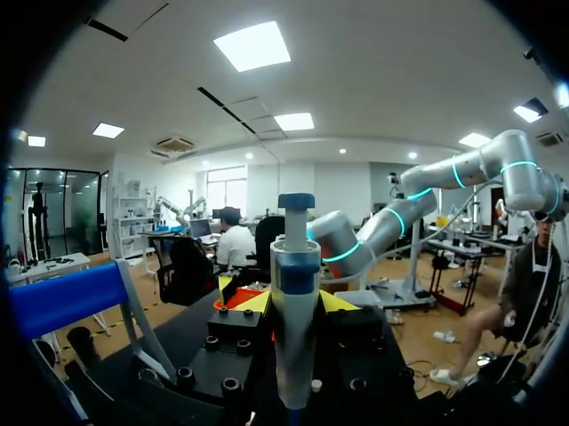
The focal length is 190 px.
> 200 millimetres: is the pipette at pixel [293, 329] farther than that from the camera? (yes/no)
no
> Tell me the distance from the camera to the surface at [304, 351]. Report lengths in mm. Tell me briefly.
I'd say 100 millimetres.
> In terms of distance to the camera, which is greater: the surface at [233, 239] or the surface at [253, 270]? Tell me briefly.
The surface at [233, 239] is the more distant one.
> The surface at [302, 323] to the pipette at pixel [293, 329], how far? Report lengths in mm. Tell me briefly.
approx 7 millimetres
